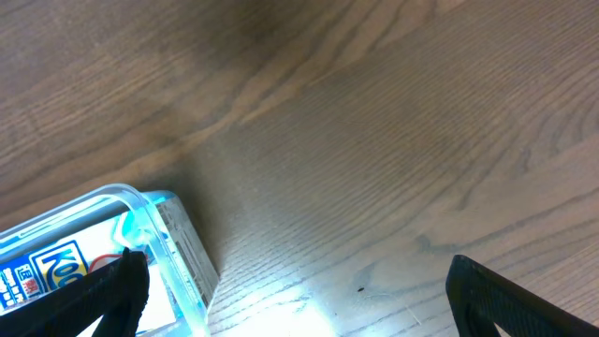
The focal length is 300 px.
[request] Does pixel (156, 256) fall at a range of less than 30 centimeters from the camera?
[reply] Yes
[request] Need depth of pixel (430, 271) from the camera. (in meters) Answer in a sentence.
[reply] In this image, the depth of pixel (430, 271) is roughly 0.299 meters.
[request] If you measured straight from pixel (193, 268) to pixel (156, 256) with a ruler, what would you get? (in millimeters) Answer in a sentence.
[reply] Pixel (193, 268) and pixel (156, 256) are 46 millimeters apart.
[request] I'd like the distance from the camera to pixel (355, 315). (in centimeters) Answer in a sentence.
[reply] The z-distance from the camera to pixel (355, 315) is 29.7 centimeters.
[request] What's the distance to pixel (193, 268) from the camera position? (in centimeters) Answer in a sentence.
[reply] The camera sees pixel (193, 268) at a depth of 24.5 centimeters.
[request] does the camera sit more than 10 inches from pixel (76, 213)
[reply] No
